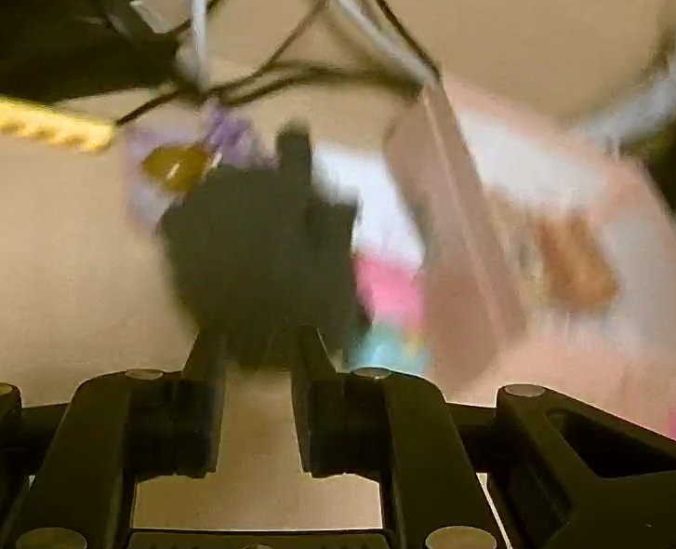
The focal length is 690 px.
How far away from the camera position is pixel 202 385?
4.06 inches

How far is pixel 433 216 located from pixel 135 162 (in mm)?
167

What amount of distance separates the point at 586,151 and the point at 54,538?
0.47m

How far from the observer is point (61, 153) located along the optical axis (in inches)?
12.08

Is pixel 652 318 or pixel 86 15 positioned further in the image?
pixel 652 318

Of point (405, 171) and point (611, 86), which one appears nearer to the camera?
point (405, 171)

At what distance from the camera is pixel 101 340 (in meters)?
0.26

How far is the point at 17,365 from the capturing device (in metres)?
0.23

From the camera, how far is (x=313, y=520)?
25.6cm

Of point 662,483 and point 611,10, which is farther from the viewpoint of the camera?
point 611,10

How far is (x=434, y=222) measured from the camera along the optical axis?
0.39m

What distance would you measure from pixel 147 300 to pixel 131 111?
4.74 inches

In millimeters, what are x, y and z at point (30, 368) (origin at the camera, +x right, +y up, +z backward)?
(-110, -36, -234)

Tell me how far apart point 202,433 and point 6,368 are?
0.17 m

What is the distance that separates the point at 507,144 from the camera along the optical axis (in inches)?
17.67

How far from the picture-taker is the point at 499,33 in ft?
1.54

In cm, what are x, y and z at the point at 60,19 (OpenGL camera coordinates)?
(-13.9, 12.7, -31.6)

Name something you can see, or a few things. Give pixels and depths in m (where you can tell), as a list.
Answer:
- black plush toy [253, 268]
- yellow block [44, 126]: 0.298 m
